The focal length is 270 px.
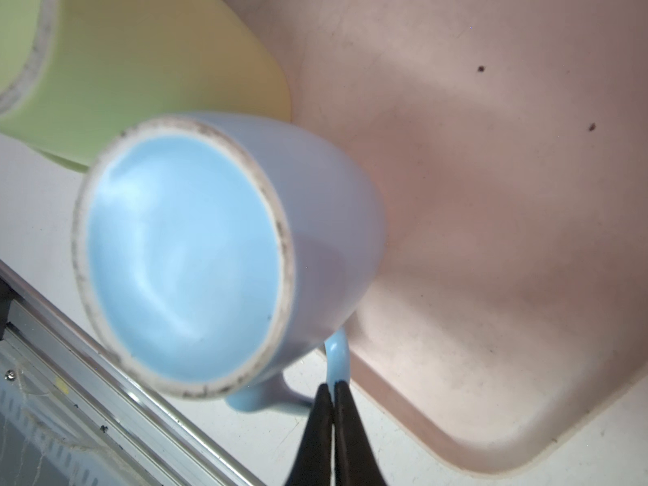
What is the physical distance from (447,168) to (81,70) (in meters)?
0.14

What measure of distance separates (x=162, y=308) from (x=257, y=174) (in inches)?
1.44

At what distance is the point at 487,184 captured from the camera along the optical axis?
12.9 centimetres

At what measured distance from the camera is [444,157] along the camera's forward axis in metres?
0.13

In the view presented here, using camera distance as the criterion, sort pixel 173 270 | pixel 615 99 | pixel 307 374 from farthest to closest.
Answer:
1. pixel 307 374
2. pixel 615 99
3. pixel 173 270

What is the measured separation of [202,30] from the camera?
93 millimetres

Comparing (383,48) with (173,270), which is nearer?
(173,270)

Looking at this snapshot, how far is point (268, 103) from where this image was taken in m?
0.13

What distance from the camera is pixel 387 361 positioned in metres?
0.15

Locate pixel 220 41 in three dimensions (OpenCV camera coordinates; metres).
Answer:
(-0.038, -0.070, 0.101)

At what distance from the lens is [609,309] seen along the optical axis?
12.2 centimetres

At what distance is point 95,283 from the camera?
0.07 metres

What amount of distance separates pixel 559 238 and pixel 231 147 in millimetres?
146

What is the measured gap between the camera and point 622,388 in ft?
0.38

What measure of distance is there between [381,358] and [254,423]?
10.4 centimetres

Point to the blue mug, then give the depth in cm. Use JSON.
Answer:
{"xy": [182, 256], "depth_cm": 6.0}

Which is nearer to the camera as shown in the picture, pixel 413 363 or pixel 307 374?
pixel 413 363

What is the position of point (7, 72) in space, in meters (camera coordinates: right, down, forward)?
(-0.075, -0.038, 0.066)
